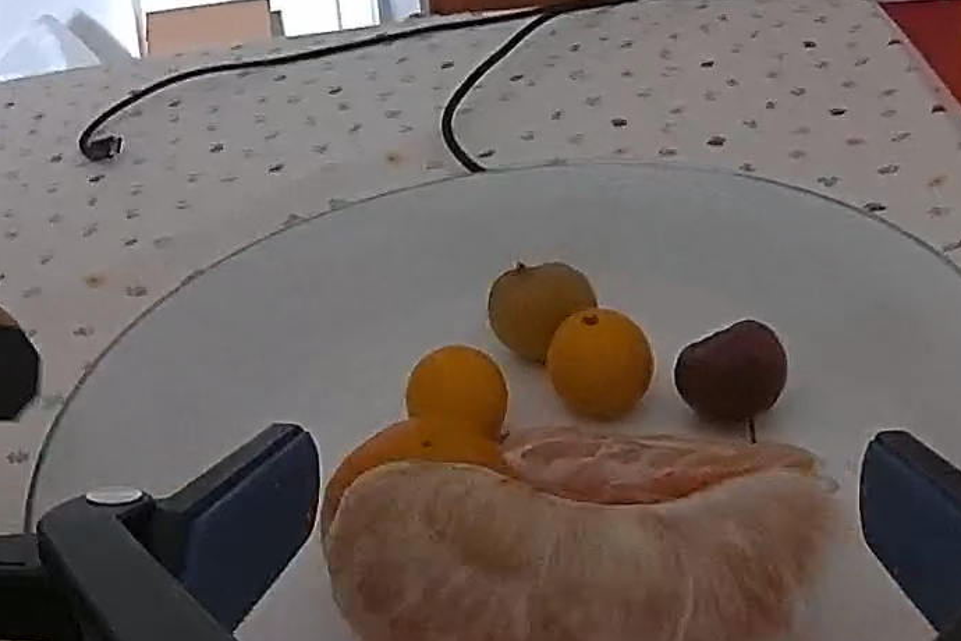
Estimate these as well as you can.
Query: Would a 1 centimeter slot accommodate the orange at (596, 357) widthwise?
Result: no
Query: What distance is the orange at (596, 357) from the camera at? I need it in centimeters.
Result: 24.2
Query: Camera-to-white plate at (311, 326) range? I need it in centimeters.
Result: 26.4
